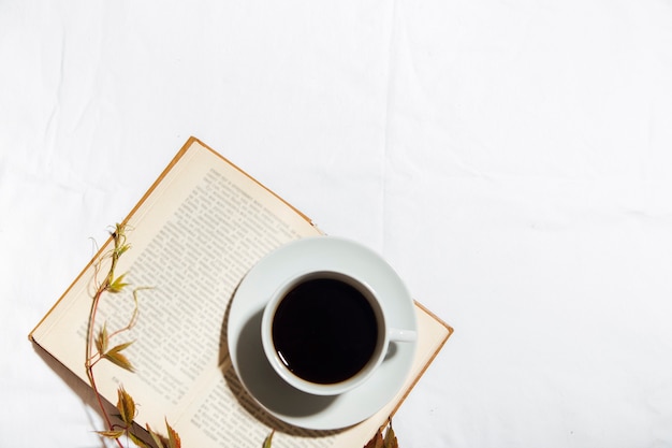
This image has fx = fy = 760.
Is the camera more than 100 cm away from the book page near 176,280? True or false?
False
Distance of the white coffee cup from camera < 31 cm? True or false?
False
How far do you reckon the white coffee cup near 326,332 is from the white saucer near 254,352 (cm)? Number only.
5.7
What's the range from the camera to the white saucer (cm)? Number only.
56.5
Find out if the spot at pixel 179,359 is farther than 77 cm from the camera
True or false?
False
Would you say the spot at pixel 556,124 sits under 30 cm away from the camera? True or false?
False
